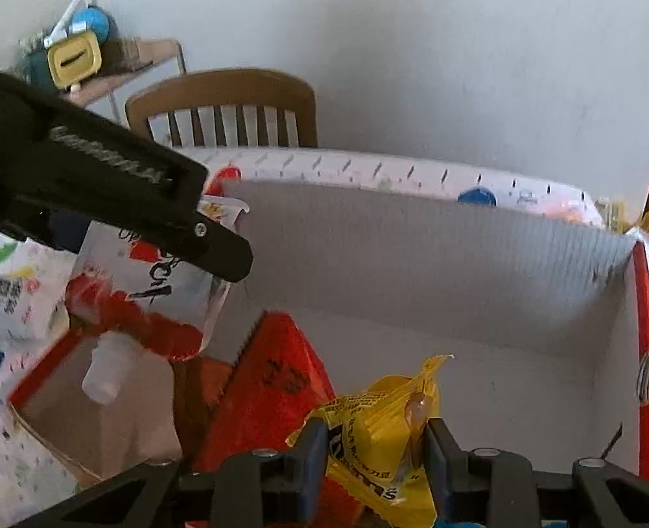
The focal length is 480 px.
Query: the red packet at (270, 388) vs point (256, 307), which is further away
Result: point (256, 307)
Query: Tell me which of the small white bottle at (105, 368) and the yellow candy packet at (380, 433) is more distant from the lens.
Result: small white bottle
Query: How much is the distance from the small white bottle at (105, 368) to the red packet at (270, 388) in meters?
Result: 0.073
